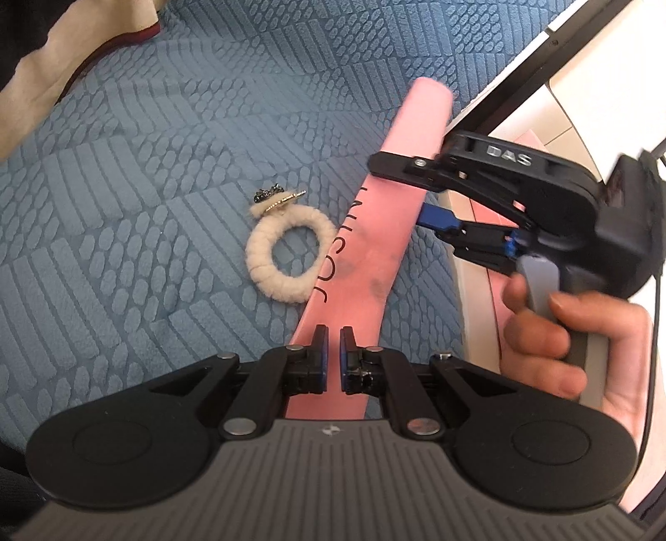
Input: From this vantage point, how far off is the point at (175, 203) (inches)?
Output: 7in
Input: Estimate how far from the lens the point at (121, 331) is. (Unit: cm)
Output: 13cm
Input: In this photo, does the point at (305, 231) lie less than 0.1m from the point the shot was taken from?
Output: no
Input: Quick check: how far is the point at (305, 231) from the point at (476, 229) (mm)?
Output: 123mm
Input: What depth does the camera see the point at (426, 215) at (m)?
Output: 0.22m
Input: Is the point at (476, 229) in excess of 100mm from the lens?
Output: yes
